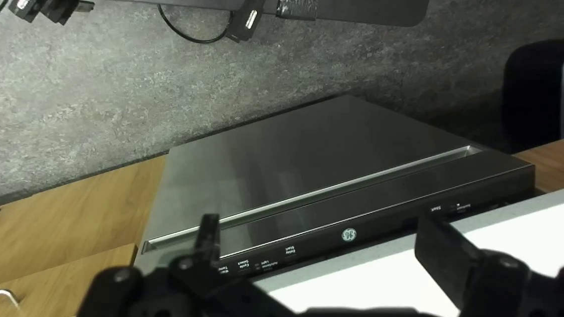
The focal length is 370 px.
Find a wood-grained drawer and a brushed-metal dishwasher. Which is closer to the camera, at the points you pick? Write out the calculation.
Wood-grained drawer: pixel (45, 296), depth: about 54.4 cm
Brushed-metal dishwasher: pixel (304, 154), depth: about 75.6 cm
Comparison: 54.4 < 75.6
Answer: wood-grained drawer
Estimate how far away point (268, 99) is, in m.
1.243
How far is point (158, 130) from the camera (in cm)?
124.3
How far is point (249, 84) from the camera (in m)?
1.219
